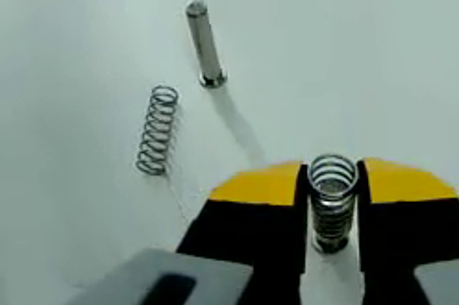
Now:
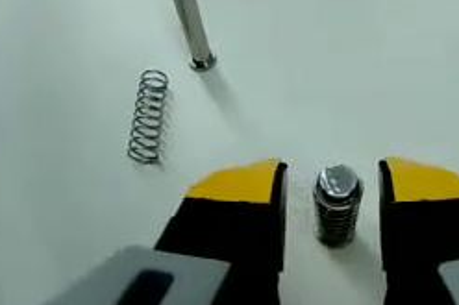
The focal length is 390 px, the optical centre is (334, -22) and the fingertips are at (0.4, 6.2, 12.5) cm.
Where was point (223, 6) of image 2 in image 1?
[235, 25]
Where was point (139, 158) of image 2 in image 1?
[147, 169]
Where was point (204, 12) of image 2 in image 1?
[216, 34]
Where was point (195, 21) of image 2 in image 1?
[208, 42]
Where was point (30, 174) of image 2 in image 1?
[40, 178]
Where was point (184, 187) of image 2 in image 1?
[205, 190]
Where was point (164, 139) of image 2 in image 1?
[172, 152]
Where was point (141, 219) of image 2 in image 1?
[148, 226]
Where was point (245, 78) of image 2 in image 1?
[254, 95]
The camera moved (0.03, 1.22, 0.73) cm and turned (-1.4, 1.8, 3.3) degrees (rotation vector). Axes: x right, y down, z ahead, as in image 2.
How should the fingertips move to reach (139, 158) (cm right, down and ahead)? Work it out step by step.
Match in image 1: (147, 169)
Lens distortion: too large to triangulate
Depth by eye ≈ 16.2 cm
Right of the camera ≈ -9.7 cm
Down from the camera ≈ 9.0 cm
From the fingertips = (right, down, depth) - fingertips = (-9.7, 9.0, 16.2) - (0.4, 6.2, 12.5) = (-10.1, 2.8, 3.7) cm
Between the fingers? no
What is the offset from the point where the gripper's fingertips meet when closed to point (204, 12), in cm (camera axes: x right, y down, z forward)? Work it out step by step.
Match in image 1: (216, 34)
Lens distortion: too large to triangulate
Depth by eye ≈ 25.4 cm
Right of the camera ≈ -8.9 cm
Down from the camera ≈ 2.3 cm
From the fingertips = (right, down, depth) - fingertips = (-8.9, 2.3, 25.4) - (0.4, 6.2, 12.5) = (-9.3, -3.9, 12.9) cm
Between the fingers? no
